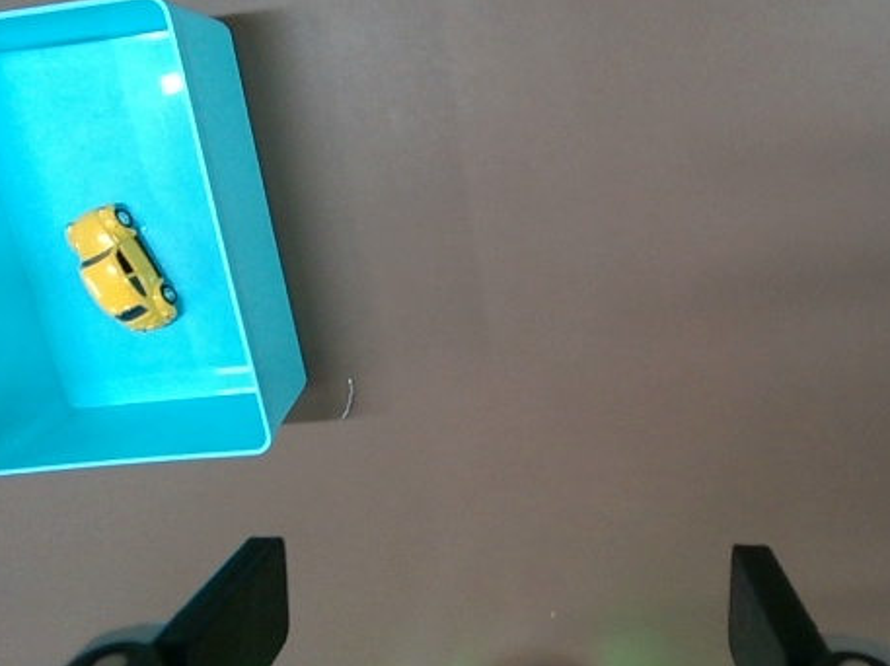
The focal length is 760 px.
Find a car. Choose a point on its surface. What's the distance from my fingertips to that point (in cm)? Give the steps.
Where the fingertips would meet: pixel (509, 587), depth ≈ 16.4 cm
Car: pixel (123, 269), depth ≈ 59.2 cm
Forward = object depth - fingertip depth = 59.2 - 16.4 = 42.8 cm
Right of the fingertips ≈ -33.2 cm
Down from the fingertips ≈ -8.8 cm
Total distance = √(forward² + right² + down²) = √(42.8² + (-33.2)² + (-8.8)²) = 54.9 cm
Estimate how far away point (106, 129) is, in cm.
59.2
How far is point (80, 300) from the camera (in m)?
0.633
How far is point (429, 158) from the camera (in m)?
0.587
